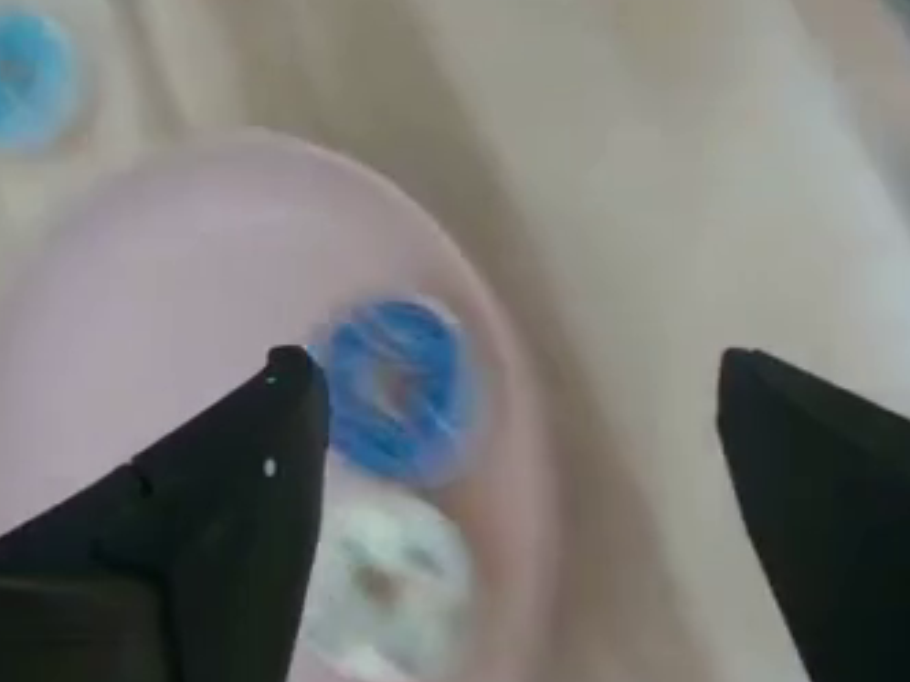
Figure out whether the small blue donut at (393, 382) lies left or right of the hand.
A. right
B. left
B. left
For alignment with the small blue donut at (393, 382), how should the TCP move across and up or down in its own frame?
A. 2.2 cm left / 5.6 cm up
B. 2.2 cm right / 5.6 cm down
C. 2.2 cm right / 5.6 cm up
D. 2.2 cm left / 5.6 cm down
D. 2.2 cm left / 5.6 cm down
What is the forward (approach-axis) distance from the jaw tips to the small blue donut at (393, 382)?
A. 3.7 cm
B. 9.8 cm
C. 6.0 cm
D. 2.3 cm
B. 9.8 cm
